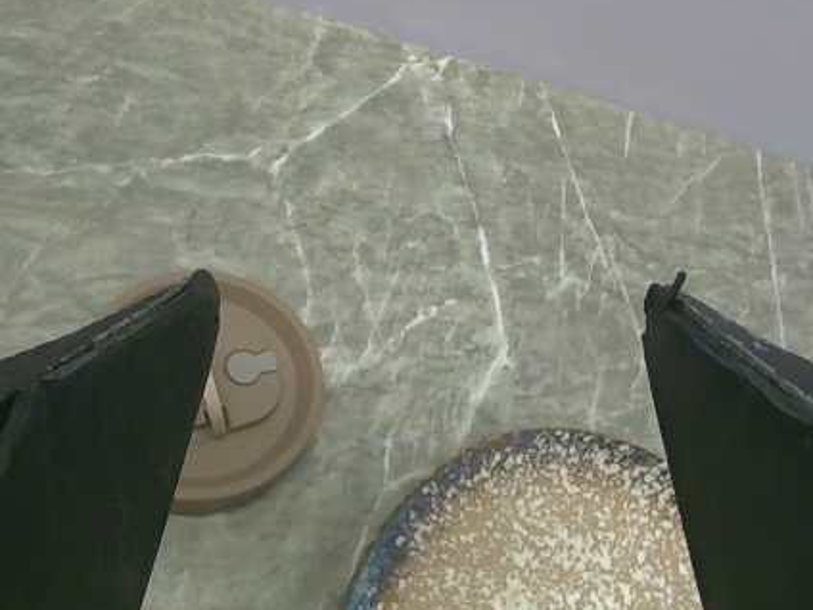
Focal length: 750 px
Input: To get to the speckled round plate @ (539,549) in this view, which way must the round tan lid @ (257,419) slide, left or right?
Output: right
Input: Going by the picture alone, is the speckled round plate @ (539,549) up or down from the round tan lid @ (257,419)? One word.
Output: down
